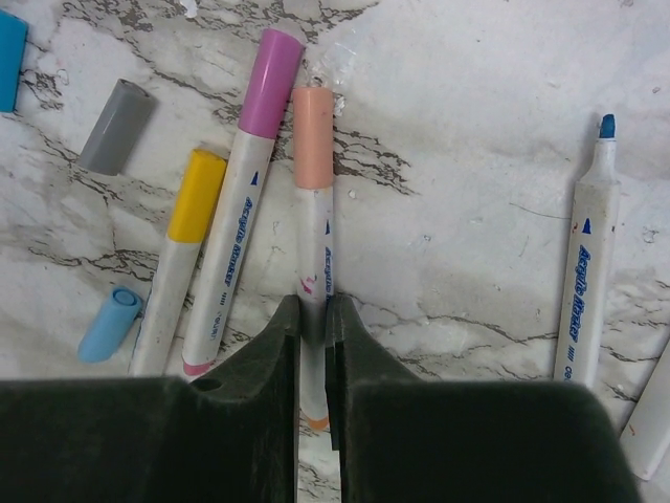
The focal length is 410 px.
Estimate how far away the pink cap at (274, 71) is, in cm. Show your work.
Actual span ~ 3.0 cm
Edge pixels: (256, 135), (285, 33)
Span in the image = sqrt((285 - 256)**2 + (135 - 33)**2) = 106 px
Depth = focal length * actual span / span in the image = 410 * 3.0 / 106 = 11.6 cm
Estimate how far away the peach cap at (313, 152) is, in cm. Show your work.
Actual span ~ 3.0 cm
Edge pixels: (313, 87), (313, 189)
Span in the image = 189 - 87 = 102 px
Depth = focal length * actual span / span in the image = 410 * 3.0 / 102 = 12.1 cm
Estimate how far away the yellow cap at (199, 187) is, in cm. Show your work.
Actual span ~ 3.2 cm
Edge pixels: (182, 242), (211, 153)
Span in the image = sqrt((211 - 182)**2 + (242 - 153)**2) = 94 px
Depth = focal length * actual span / span in the image = 410 * 3.2 / 94 = 14.0 cm
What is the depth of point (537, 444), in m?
0.031
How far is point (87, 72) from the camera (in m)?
0.135
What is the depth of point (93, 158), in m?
0.133
